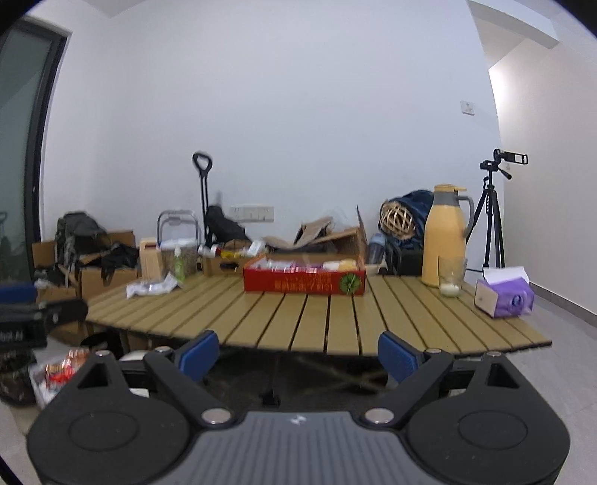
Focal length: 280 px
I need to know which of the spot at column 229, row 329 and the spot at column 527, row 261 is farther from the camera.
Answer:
spot at column 527, row 261
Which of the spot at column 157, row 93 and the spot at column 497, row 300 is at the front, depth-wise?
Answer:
spot at column 497, row 300
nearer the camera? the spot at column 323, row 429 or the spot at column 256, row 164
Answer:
spot at column 323, row 429
